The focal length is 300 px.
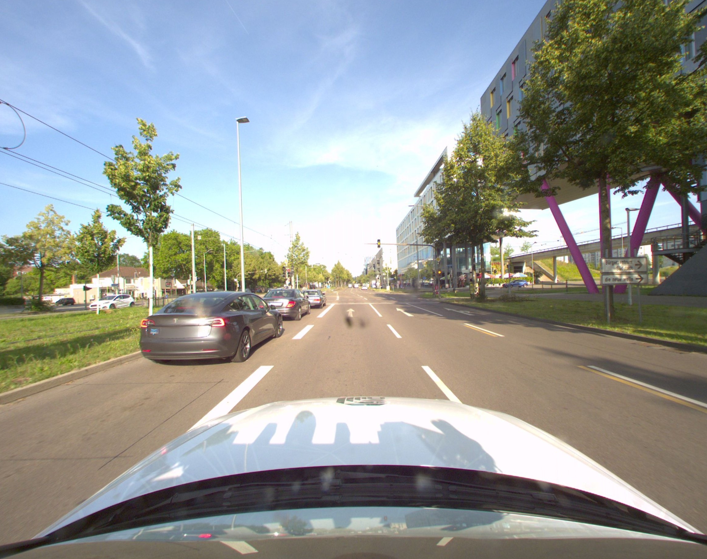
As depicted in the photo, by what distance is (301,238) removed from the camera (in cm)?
3227

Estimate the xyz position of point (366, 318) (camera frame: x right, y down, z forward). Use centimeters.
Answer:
(63, 180, 1398)

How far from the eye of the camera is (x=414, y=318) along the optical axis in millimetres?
13312

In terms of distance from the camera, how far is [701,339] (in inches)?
268

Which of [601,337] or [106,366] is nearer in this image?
[106,366]

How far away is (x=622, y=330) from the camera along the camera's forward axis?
8.21 m

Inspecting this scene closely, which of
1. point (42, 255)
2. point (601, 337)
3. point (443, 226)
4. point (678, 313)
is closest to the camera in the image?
point (601, 337)

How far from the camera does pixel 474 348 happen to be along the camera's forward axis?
274 inches

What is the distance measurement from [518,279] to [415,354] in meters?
55.4

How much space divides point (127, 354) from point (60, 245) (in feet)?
115

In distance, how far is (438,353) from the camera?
6502mm

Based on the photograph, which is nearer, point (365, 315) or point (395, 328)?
point (395, 328)

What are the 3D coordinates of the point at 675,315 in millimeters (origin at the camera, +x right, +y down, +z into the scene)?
(11897, 1307, 10804)

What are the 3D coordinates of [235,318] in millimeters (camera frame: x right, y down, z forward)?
(-2313, 766, 5854)

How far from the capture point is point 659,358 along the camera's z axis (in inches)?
229

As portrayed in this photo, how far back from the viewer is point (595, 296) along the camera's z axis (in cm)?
2198

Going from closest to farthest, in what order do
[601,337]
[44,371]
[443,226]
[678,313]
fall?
[44,371] → [601,337] → [678,313] → [443,226]

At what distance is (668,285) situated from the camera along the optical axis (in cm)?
1851

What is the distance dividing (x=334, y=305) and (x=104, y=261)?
15313mm

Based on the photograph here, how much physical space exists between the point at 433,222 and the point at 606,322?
14207 mm

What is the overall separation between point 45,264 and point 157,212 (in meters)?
32.3

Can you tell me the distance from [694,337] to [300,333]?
1027 cm

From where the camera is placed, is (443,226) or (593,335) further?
(443,226)
